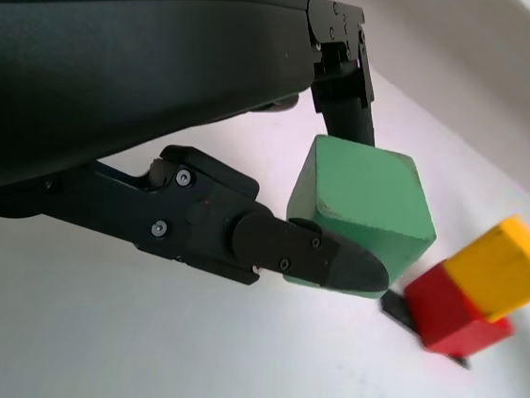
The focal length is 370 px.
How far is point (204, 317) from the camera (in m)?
0.195
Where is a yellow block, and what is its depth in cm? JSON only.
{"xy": [506, 268], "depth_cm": 22.9}
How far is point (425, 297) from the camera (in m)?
0.265
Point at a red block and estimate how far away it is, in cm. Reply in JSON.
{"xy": [453, 327], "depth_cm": 24.7}
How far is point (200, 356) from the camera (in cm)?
18.0
